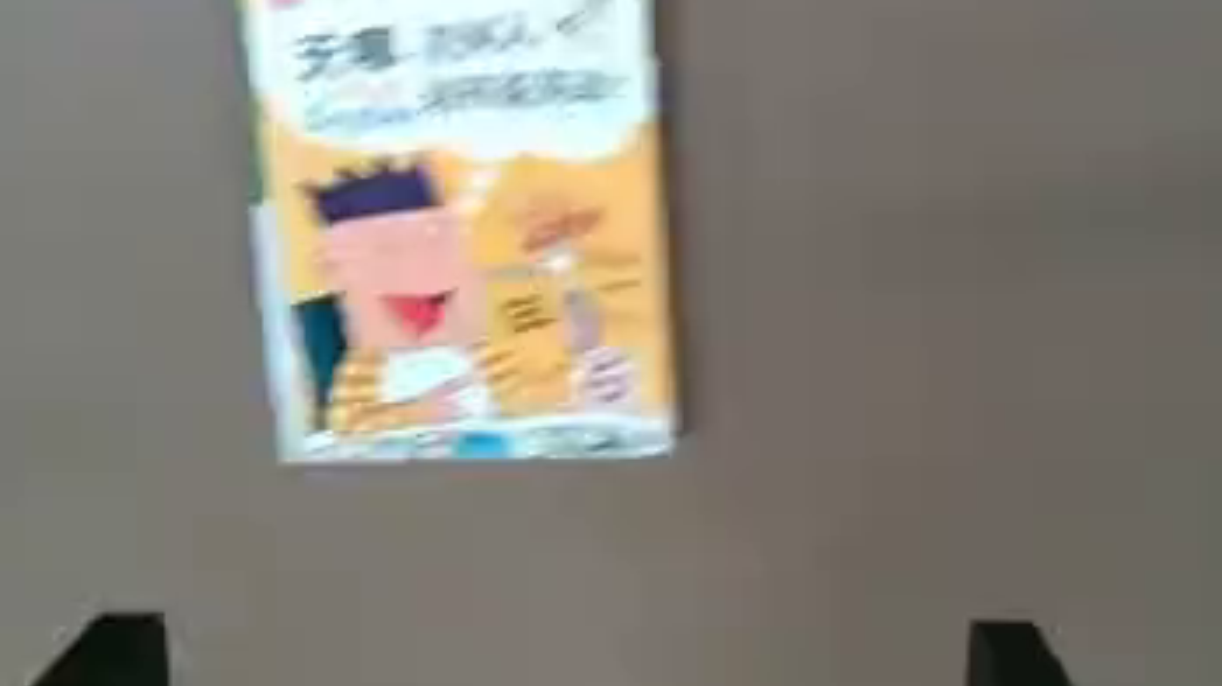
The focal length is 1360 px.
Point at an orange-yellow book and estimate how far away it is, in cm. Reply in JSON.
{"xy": [456, 211], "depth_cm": 60.7}
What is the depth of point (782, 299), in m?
0.633
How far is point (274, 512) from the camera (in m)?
0.672
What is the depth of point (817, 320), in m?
0.634
